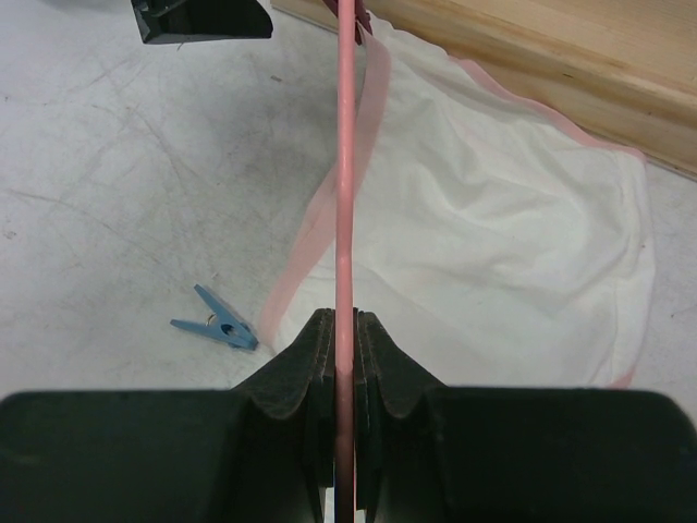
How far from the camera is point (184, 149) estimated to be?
325 mm

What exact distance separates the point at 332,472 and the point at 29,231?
0.324 metres

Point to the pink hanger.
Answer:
(345,163)

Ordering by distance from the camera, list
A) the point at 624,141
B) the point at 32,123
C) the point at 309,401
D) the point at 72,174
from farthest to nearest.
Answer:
the point at 32,123 > the point at 72,174 > the point at 624,141 > the point at 309,401

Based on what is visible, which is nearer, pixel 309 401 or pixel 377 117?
pixel 309 401

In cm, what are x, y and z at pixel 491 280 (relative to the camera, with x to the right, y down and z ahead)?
(9.1, 1.3, 26.7)

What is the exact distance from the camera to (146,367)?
0.869 feet

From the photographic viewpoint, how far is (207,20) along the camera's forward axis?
0.238m

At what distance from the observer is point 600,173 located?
288 millimetres

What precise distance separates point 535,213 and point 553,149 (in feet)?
0.175

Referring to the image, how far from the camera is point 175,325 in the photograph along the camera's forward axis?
269 mm

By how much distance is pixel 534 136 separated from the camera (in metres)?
0.304

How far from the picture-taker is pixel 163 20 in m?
0.221

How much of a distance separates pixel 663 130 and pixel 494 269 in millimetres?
136

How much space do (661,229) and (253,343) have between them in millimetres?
268

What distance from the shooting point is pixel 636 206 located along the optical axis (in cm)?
27.7

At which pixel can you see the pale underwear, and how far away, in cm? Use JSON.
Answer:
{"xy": [490, 218], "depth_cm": 28.3}

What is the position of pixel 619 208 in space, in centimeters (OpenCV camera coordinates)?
(17.8, -3.4, 27.8)

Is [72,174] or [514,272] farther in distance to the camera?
[72,174]

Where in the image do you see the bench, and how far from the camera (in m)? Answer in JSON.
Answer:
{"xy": [99, 185], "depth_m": 0.319}
